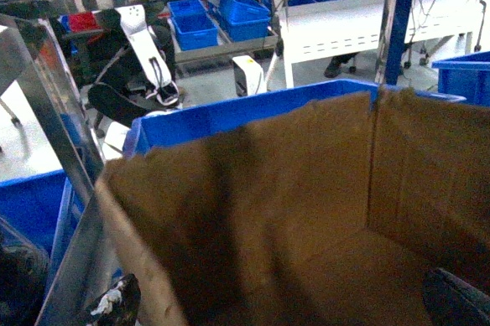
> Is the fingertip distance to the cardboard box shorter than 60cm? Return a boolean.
true
